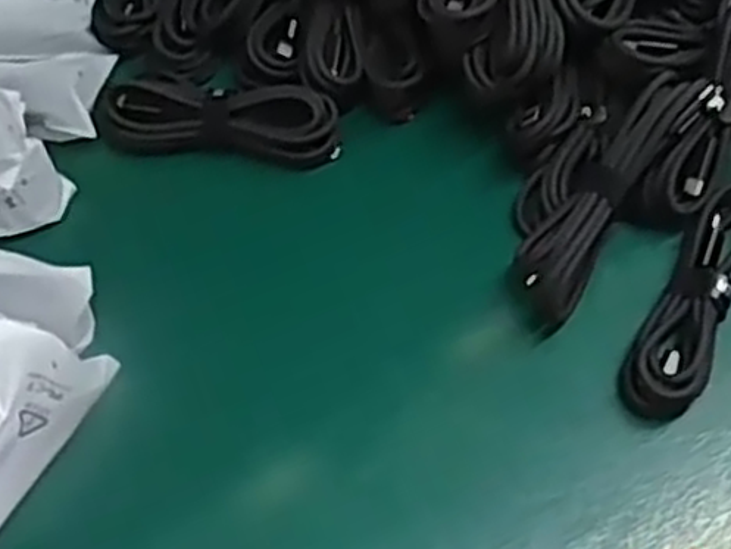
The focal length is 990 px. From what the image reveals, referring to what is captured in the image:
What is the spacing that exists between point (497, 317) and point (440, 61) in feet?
0.402

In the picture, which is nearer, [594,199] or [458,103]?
[594,199]

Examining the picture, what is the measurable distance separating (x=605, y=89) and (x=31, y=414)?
0.277 m

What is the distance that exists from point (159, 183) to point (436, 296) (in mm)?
140

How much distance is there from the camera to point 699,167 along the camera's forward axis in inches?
16.60

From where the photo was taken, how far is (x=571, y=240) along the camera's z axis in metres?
0.393

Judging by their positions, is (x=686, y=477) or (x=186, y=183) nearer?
(x=686, y=477)

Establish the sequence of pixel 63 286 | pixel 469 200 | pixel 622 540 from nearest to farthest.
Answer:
pixel 622 540 < pixel 63 286 < pixel 469 200

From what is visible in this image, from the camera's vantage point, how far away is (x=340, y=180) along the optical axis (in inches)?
18.20

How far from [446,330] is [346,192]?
8.1cm

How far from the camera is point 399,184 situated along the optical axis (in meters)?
0.456

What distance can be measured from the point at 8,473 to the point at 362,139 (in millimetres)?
210

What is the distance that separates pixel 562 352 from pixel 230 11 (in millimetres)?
223

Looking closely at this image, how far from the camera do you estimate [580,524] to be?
0.373m

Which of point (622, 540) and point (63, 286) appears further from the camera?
point (63, 286)

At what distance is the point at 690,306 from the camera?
0.395m

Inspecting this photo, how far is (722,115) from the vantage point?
416mm

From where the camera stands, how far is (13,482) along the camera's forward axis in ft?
1.250

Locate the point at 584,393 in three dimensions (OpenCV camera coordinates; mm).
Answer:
(91, 50, 412)

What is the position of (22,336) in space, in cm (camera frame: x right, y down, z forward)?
(-13.2, 2.4, 38.9)

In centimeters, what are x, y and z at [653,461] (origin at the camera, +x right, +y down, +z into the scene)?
(11.3, 7.3, 38.5)

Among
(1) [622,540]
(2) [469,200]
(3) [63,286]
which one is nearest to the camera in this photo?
(1) [622,540]

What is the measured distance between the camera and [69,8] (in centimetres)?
48.7
